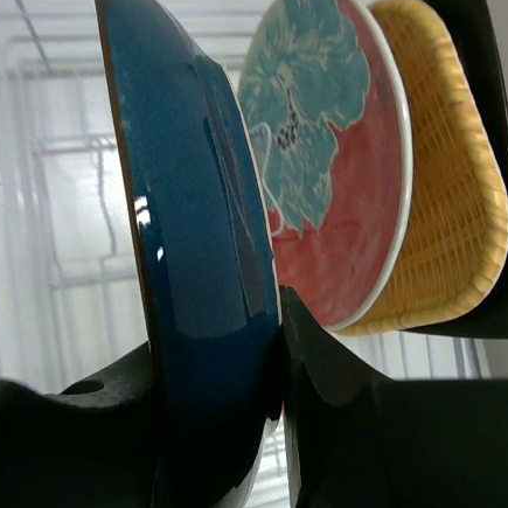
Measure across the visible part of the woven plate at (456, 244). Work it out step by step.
Actual span ≈ 15.9 cm
Edges: (420, 325), (448, 34)
Apparent span = sqrt((448 - 420)^2 + (325 - 34)^2) = 292 px
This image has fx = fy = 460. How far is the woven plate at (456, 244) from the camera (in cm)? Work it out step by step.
Depth = focal length * actual span / apparent span = 460 * 15.9 / 292 = 25.0 cm
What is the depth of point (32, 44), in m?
0.373
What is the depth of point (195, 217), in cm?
8.8
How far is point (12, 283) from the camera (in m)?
0.362
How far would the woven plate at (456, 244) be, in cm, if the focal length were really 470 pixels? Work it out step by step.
Depth = focal length * actual span / apparent span = 470 * 15.9 / 292 = 25.6 cm
